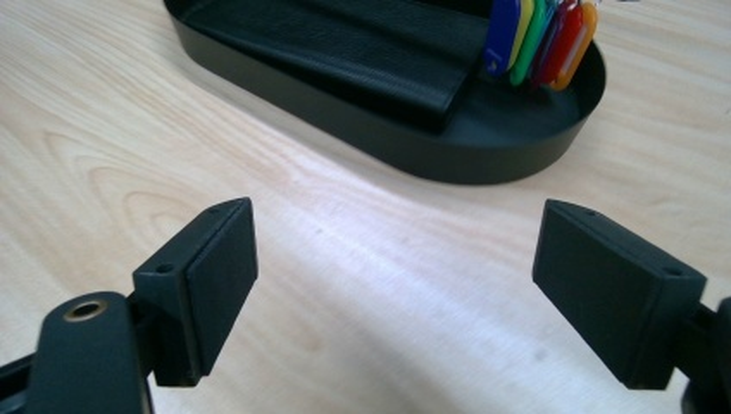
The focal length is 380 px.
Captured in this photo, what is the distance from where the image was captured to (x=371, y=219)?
18.1cm

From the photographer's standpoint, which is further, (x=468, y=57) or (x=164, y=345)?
(x=468, y=57)

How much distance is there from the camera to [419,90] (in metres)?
0.21

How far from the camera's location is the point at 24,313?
0.503 feet

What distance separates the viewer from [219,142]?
0.21 m

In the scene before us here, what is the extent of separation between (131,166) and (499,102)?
0.695 ft

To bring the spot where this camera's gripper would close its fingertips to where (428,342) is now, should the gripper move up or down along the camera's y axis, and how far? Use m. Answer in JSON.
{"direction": "down", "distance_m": 0.047}

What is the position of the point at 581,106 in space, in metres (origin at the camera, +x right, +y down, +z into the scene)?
(0.127, -0.059, 0.217)

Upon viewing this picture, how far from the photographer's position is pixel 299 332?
0.15 m

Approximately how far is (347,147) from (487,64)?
95mm

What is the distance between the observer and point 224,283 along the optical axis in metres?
0.08

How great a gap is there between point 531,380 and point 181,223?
16.5 cm

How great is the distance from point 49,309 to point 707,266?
0.941 ft

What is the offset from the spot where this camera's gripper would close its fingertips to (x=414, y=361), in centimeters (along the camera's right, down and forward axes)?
(1.0, 5.3, 3.2)

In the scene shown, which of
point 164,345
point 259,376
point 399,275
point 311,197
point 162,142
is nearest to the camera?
point 164,345

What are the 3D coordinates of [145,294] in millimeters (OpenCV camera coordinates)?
(-38, 15, 65)

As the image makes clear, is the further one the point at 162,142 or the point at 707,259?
the point at 162,142

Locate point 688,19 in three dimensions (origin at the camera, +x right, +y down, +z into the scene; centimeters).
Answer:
(25.2, -14.5, 29.0)

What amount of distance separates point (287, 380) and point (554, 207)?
0.363 ft

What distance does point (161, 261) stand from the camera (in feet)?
0.22

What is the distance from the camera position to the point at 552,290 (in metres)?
0.09

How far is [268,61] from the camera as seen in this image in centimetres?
22.9

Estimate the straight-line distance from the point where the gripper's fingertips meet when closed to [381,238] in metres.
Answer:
0.06

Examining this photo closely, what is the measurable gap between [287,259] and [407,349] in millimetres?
65

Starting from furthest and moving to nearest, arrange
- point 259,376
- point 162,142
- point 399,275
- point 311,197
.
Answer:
point 162,142, point 311,197, point 399,275, point 259,376

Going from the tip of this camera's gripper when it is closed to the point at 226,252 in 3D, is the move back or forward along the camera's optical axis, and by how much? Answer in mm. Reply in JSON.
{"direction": "back", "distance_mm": 29}
